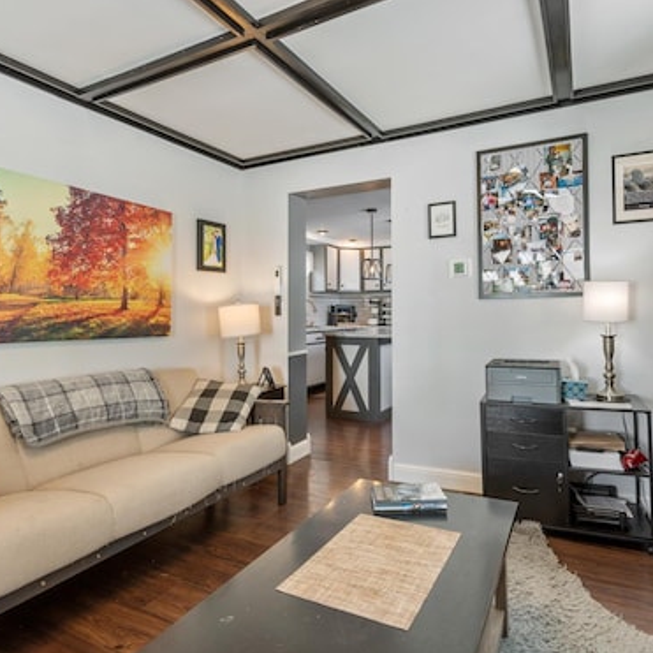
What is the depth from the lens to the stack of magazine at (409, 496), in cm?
171.6
